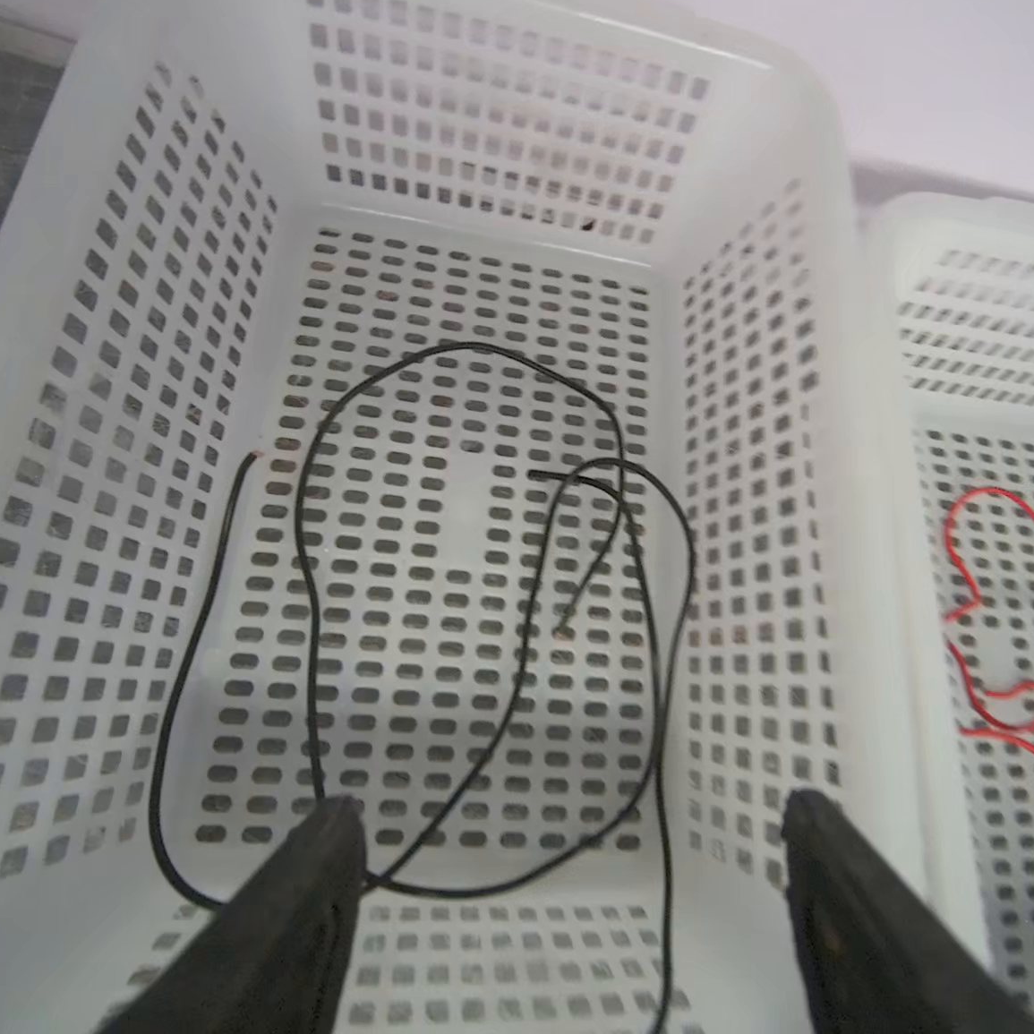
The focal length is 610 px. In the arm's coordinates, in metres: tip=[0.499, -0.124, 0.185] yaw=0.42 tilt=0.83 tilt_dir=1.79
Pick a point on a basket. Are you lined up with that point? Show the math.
Basket: at (491, 128)
Where the gripper would land if lowered vertically: (469, 768)
Offset right in the image ≈ -0.007 m (as if seen from straight overhead; perspective puts the point's pixel right of the landing spot)
Offset up in the image ≈ 0.249 m
Image right, in the arm's axes = (cos(yaw), sin(yaw)) = (cos(0.42), sin(0.42)) = (0.913, 0.408)
Image up, in the arm's axes = (-sin(yaw), cos(yaw)) = (-0.408, 0.913)
Move = offset right × image right + offset up × image up = -0.007 × (0.913, 0.408) + 0.249 × (-0.408, 0.913) = (-0.108, 0.224) m
Goal = tip + move = (0.499, -0.124) + (-0.108, 0.224) = (0.391, 0.100) m
Distance to move = √((-0.108)² + 0.224²) = 0.249 m
Lined up (within 0.02 m)? 0.249 ≥ 0.02, so no
